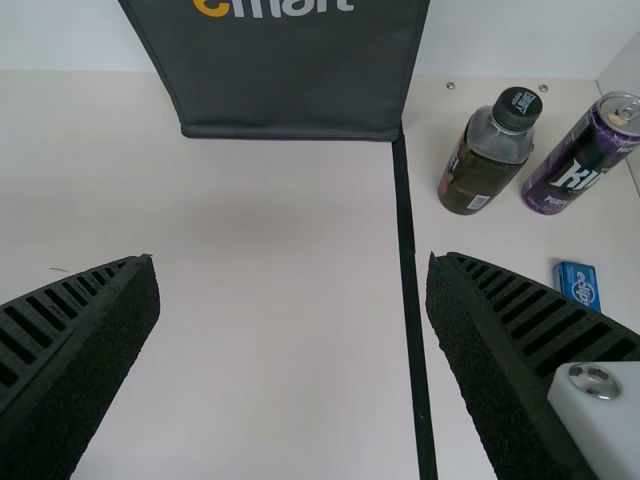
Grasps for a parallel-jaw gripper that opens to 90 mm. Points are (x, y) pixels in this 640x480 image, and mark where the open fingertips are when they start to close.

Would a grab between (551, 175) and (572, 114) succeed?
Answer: No

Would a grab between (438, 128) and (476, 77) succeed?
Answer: No

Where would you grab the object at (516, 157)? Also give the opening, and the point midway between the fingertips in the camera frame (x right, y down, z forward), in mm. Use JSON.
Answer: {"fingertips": [[470, 102], [551, 135]], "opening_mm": 84, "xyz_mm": [187, -119, 385]}

